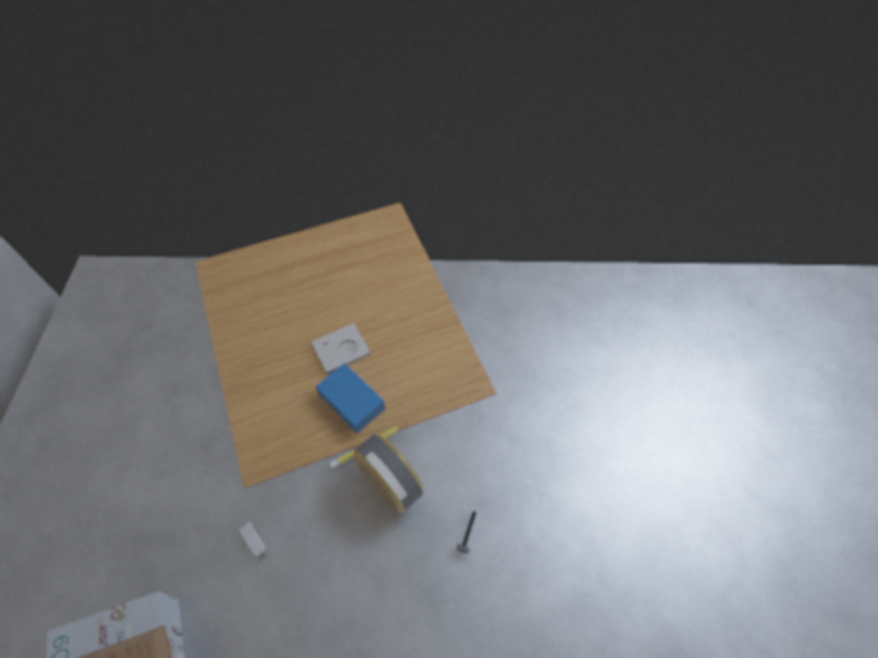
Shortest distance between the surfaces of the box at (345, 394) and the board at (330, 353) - 0.9 cm
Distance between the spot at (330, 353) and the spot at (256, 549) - 24.5 cm
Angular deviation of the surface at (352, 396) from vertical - 90 deg
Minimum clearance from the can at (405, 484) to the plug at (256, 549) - 12.6 cm
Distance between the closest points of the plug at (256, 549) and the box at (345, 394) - 15.1 cm
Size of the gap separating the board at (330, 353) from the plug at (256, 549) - 19.5 cm
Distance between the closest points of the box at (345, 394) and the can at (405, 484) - 3.2 cm
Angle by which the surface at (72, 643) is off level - 0 deg
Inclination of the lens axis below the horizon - 57 deg
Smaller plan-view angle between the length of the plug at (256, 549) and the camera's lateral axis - 50 deg
